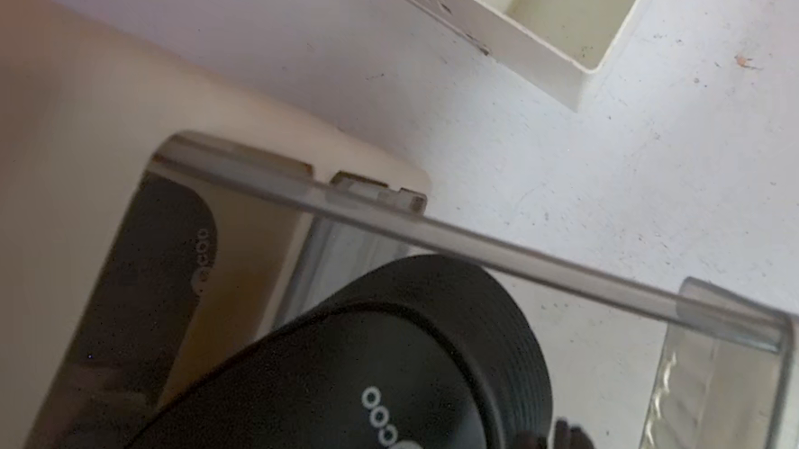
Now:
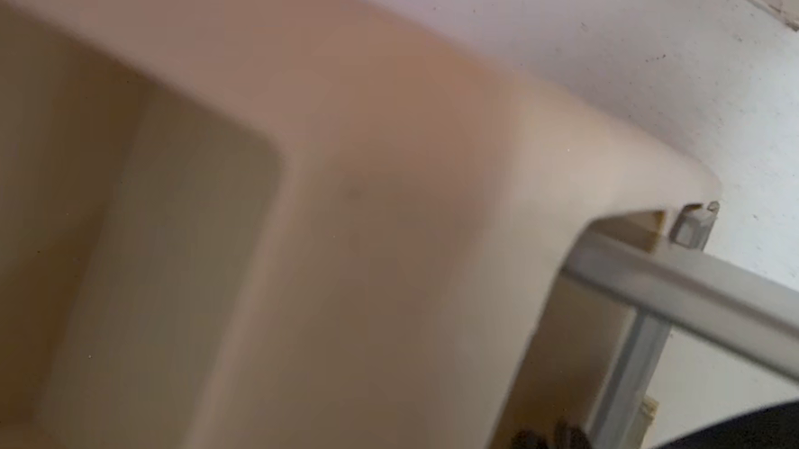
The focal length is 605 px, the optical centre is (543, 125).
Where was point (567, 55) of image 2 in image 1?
[293, 73]
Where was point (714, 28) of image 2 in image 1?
[424, 52]
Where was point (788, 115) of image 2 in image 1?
[482, 124]
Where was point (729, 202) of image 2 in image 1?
[436, 196]
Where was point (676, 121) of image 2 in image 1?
[393, 130]
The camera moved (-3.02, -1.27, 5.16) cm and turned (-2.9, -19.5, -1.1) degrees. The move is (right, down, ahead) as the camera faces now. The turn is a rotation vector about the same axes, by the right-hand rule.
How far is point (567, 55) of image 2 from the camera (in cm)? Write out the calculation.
Same point in image 1: (293, 73)
Lens distortion: small
Without the rotation = (293, 73) rotated by (2.9, 19.5, 1.1) degrees = (512, 44)
Shift in x = 512 - 567 = -55 px
Pixels from centre = 512 - 543 = -31 px
Depth = (focal length * move right - pixels from centre * move ahead) / shift = (605 * (-3.02) - (-31) * 5.16) / (-55) = (-1827.1 - (-159.96)) / (-55) = -1667.14 / (-55) = 30.3 cm
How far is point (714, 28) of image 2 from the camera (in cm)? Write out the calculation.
Same point in image 1: (424, 52)
Lens distortion: small
Without the rotation = (424, 52) rotated by (2.9, 19.5, 1.1) degrees = (634, 21)
Shift in x = 634 - 714 = -80 px
Pixels from centre = 634 - 543 = 91 px
Depth = (focal length * move right - pixels from centre * move ahead) / shift = (605 * (-3.02) - 91 * 5.16) / (-80) = (-1827.1 - 469.56) / (-80) = -2296.66 / (-80) = 28.7 cm
